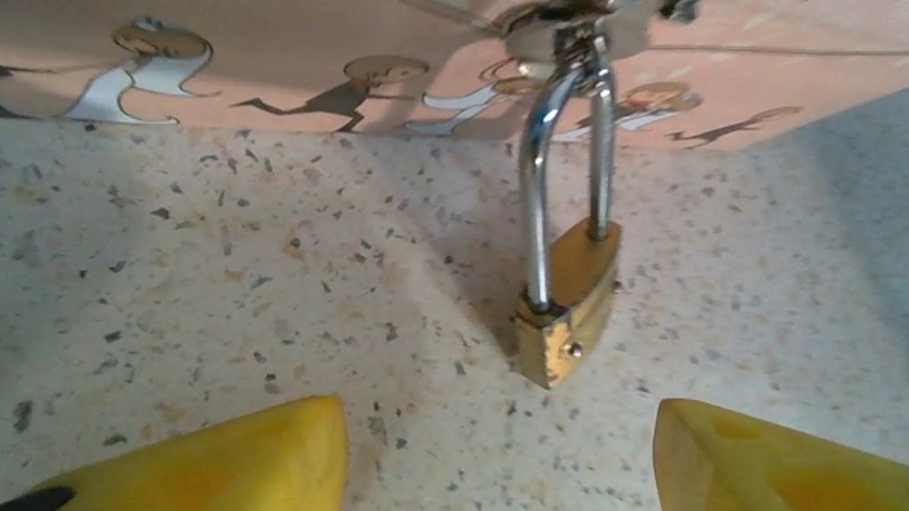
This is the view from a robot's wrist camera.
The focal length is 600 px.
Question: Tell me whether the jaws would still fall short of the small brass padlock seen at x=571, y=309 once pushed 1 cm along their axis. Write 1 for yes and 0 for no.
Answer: 1

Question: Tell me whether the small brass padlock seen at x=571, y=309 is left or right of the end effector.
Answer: It's right for the small brass padlock seen at x=571, y=309.

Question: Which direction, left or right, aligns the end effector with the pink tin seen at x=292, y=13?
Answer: Left, judging by the image.

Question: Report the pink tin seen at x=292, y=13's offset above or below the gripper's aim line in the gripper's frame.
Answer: The TCP, moving up or down in gripper coordinates to center on the pink tin seen at x=292, y=13, needs to go 6.1 cm up.

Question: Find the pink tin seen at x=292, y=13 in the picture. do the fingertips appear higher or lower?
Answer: The fingertips are lower in the picture.

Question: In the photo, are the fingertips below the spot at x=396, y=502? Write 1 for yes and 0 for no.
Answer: 0.

